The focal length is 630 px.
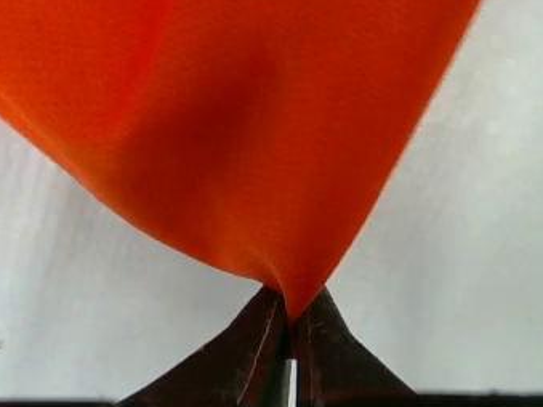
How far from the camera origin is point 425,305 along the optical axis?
192 mm

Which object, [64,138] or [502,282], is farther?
[502,282]

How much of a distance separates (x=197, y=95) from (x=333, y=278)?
7.8cm

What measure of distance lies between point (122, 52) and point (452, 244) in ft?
0.357

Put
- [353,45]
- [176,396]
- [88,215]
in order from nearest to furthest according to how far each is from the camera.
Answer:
[176,396]
[353,45]
[88,215]

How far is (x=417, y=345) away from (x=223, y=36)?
0.118m

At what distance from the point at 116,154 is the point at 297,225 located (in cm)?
4.2

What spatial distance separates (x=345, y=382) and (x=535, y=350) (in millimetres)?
140

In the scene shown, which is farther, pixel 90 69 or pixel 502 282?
pixel 502 282

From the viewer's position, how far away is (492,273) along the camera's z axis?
0.620 ft

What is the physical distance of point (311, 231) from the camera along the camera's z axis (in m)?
0.134

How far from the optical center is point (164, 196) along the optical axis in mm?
141

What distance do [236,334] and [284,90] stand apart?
0.174 feet

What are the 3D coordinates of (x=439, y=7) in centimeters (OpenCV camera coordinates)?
(3.6, -4.1, 13.1)

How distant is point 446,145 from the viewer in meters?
0.175

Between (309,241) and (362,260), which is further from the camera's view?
(362,260)

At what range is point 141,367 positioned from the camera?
0.641 ft

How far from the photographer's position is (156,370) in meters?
0.196

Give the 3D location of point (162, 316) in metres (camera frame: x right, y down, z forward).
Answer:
(-0.032, 0.034, 0.190)

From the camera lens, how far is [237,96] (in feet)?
0.441

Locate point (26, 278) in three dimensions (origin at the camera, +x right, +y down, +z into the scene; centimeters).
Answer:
(-7.0, 2.2, 18.4)

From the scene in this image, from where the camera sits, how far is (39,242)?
7.11 inches

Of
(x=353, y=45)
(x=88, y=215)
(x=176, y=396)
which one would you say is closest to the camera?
(x=176, y=396)
